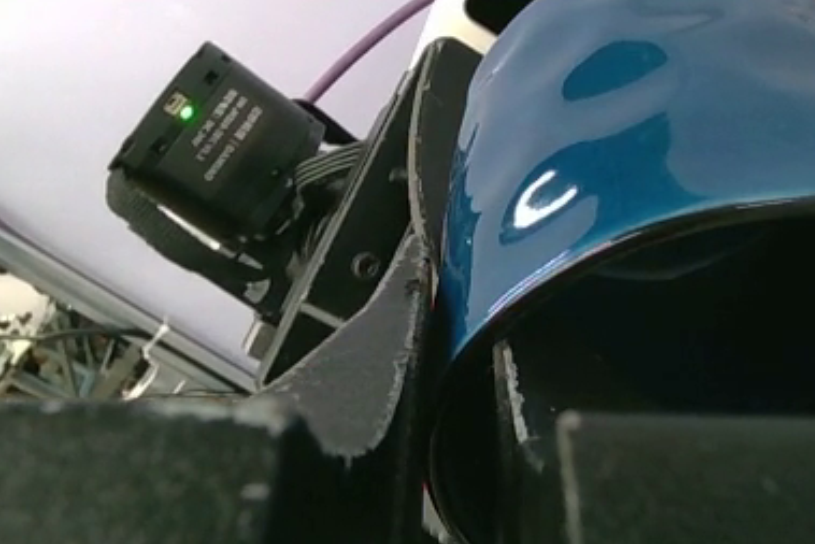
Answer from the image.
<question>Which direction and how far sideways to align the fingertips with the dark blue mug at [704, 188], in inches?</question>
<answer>right 1.2</answer>
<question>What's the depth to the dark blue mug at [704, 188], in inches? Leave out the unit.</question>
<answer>3.9</answer>
